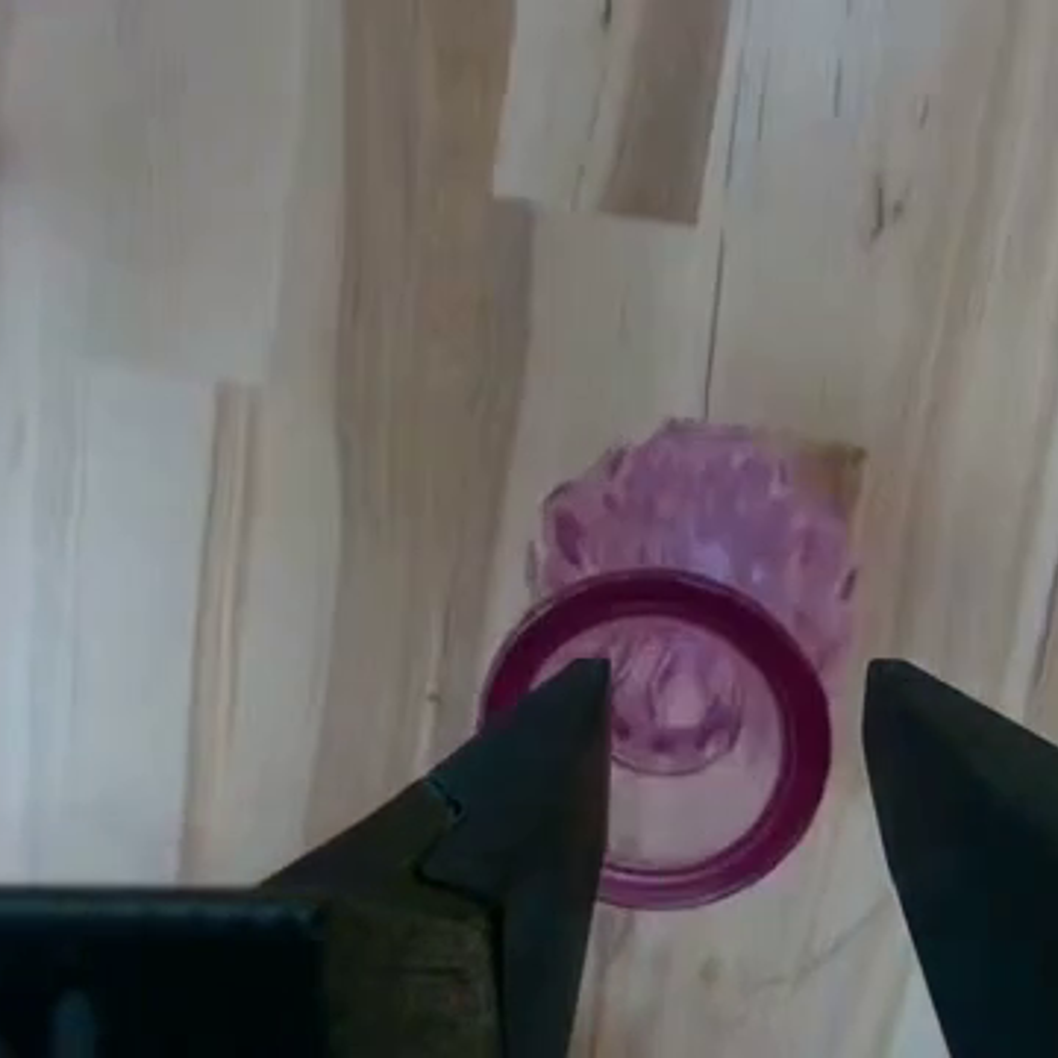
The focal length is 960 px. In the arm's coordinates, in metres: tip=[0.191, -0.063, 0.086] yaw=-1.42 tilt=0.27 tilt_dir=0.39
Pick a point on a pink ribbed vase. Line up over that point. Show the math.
Pink ribbed vase: at (689, 515)
Going straight down, the gripper lands at: (743, 586)
Gap right in the image ≈ -0.012 m
Gap up in the image ≈ 0.016 m
Image right, in the arm's axes = (cos(yaw), sin(yaw)) = (cos(-1.42), sin(-1.42)) = (0.150, -0.989)
Image up, in the arm's axes = (-sin(yaw), cos(yaw)) = (0.989, 0.150)
Move = gap right × image right + gap up × image up = -0.012 × (0.150, -0.989) + 0.016 × (0.989, 0.150) = (0.014, 0.014) m
New position = tip + move = (0.191, -0.063) + (0.014, 0.014) = (0.205, -0.049) m
Distance to move = √(0.014² + 0.014²) = 0.01980 m
Already lined up (within 0.02 m)? 0.01980 < 0.02, so yes
